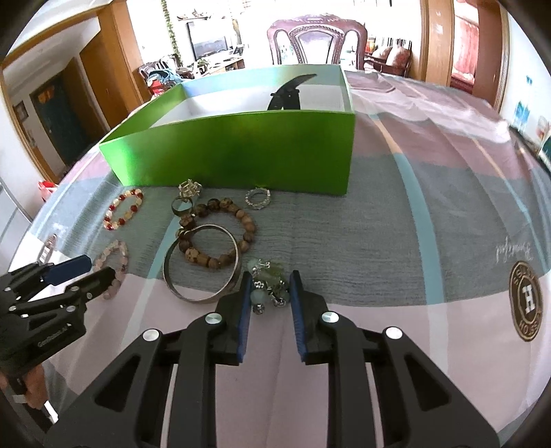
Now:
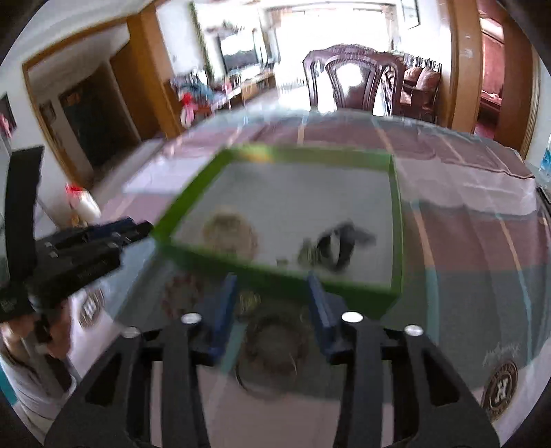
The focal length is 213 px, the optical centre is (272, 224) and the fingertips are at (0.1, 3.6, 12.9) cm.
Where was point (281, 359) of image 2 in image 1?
[222, 251]
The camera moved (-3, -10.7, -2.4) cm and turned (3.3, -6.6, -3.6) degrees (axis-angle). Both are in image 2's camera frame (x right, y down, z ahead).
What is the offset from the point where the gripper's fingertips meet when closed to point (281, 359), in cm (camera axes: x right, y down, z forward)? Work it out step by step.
In image 1: (222, 251)
Lens distortion: too large to triangulate
Depth by eye: about 17.7 cm
Right of the camera: about 0.9 cm
Down from the camera: about 13.2 cm
Offset = (right, down, depth) - fingertips = (0.9, 13.2, 17.7) - (0.1, 3.6, 12.9) = (0.8, 9.6, 4.8) cm
Between the fingers? no
